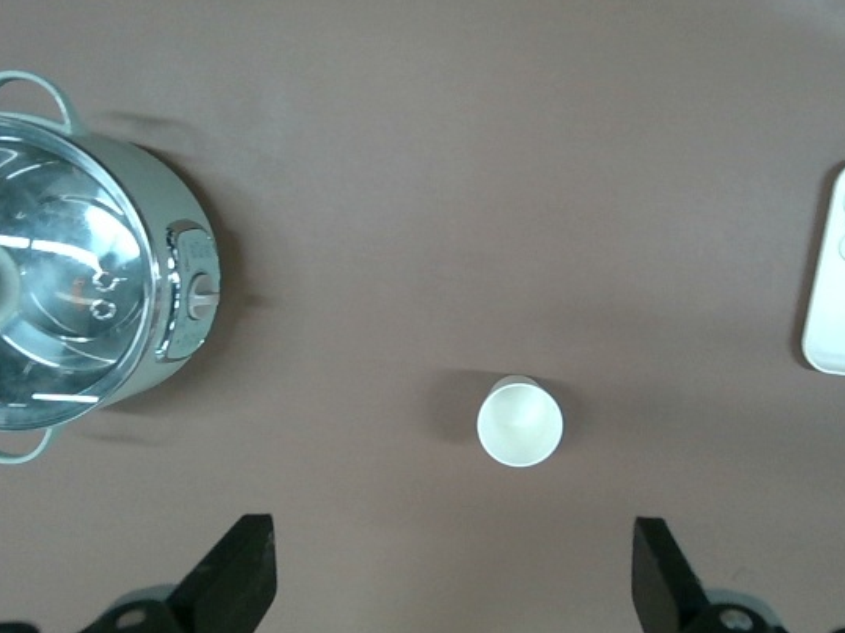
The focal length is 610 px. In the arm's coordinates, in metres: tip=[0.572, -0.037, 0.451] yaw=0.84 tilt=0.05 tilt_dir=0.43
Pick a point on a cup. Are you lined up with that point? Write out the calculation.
Cup: pixel (520, 421)
Where the gripper would land: (460, 332)
Error right in the picture: about 0.053 m
Error up in the picture: about -0.076 m
Picture right, in the arm's axes = (cos(yaw), sin(yaw)) = (cos(0.84), sin(0.84)) = (0.667, 0.745)
Picture up, in the arm's axes = (-sin(yaw), cos(yaw)) = (-0.745, 0.667)
Move = error right * picture right + error up * picture up = 0.053 * (0.667, 0.745) + (-0.076) * (-0.745, 0.667) = (0.092, -0.011) m
Goal = tip + move = (0.572, -0.037) + (0.092, -0.011) = (0.664, -0.048) m
Distance to move = sqrt(0.092^2 + (-0.011)^2) = 0.093 m
Lined up (within 0.02 m)? 0.093 >= 0.02, so no
